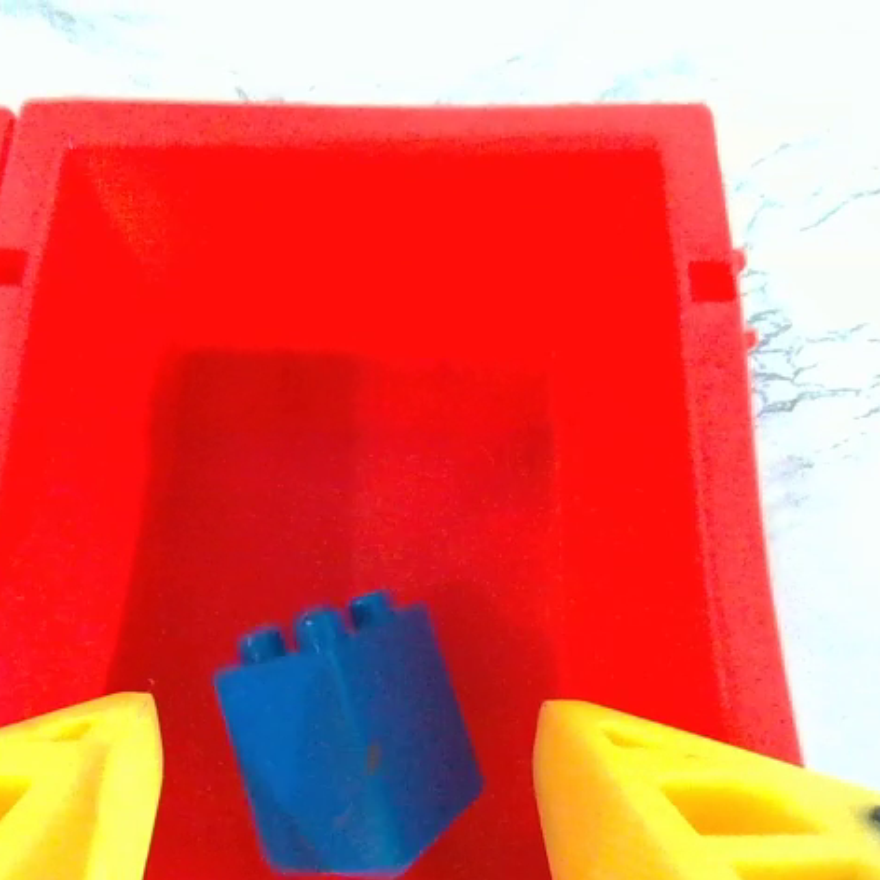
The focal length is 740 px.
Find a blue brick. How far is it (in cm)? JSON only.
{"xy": [347, 744], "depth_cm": 12.2}
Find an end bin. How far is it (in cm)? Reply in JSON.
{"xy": [366, 243], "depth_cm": 14.6}
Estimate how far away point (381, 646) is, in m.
0.132
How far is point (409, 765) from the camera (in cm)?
12.7
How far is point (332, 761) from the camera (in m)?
0.122
